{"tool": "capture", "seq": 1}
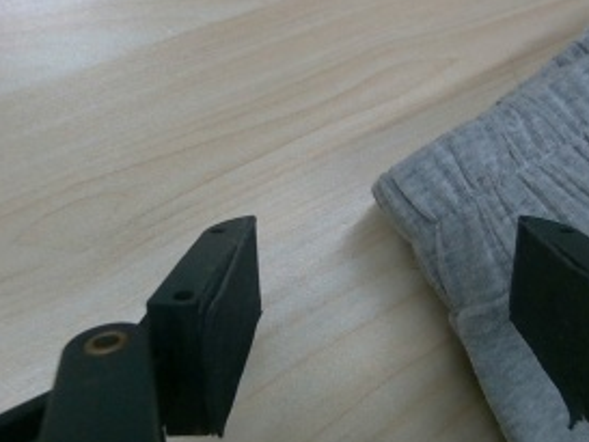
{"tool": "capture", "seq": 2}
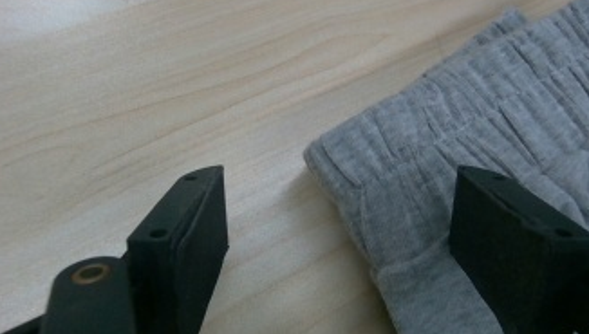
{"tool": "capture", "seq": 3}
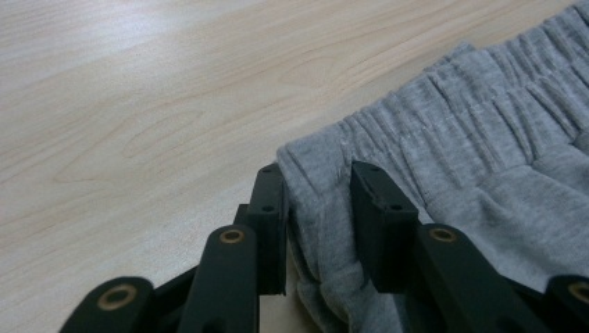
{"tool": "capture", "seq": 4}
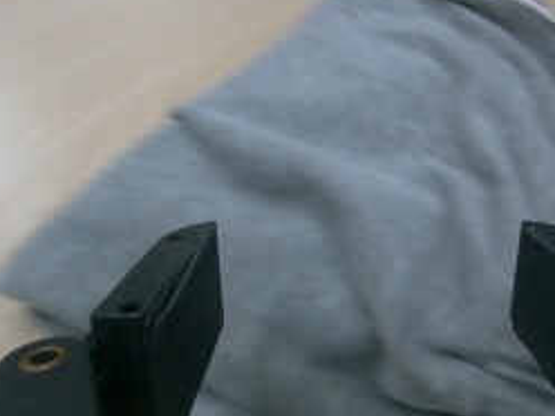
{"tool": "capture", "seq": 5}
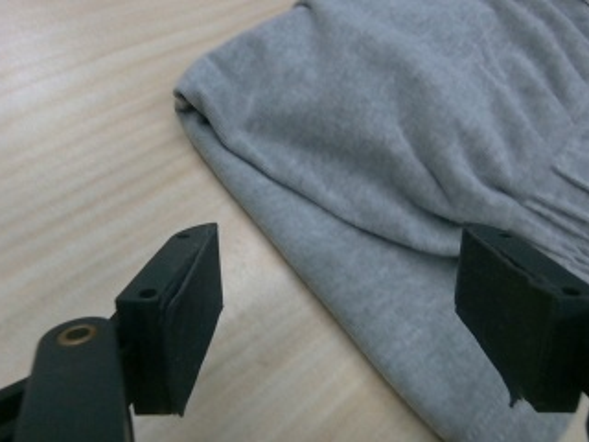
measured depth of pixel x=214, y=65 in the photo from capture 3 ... 5.7 inches
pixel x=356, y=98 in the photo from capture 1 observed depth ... 6.7 inches
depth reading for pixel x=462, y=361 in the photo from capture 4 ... 5.1 inches
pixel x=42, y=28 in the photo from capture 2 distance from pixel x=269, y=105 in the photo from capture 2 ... 3.5 inches
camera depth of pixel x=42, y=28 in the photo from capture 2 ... 5.9 inches
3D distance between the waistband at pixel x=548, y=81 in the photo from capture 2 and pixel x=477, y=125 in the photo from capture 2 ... 1.6 inches
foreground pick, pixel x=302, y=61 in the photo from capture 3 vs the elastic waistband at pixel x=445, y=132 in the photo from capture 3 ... the elastic waistband at pixel x=445, y=132 in the photo from capture 3
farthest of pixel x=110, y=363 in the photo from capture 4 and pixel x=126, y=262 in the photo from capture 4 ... pixel x=126, y=262 in the photo from capture 4
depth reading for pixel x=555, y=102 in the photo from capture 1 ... 5.8 inches
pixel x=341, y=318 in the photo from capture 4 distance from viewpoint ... 5.6 inches
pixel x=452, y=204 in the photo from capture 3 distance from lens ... 4.2 inches
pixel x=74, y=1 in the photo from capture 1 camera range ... 7.0 inches
